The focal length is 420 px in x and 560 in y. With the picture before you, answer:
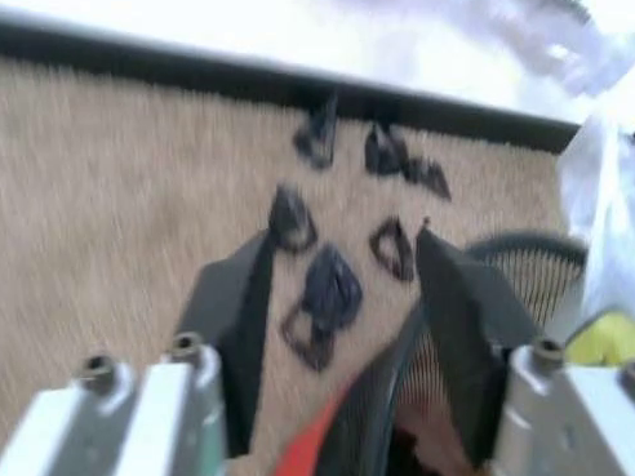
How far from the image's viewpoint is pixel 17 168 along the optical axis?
1.081 ft

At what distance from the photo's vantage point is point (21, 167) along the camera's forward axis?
1.086ft

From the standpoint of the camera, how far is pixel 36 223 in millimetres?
326

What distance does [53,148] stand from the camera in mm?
346
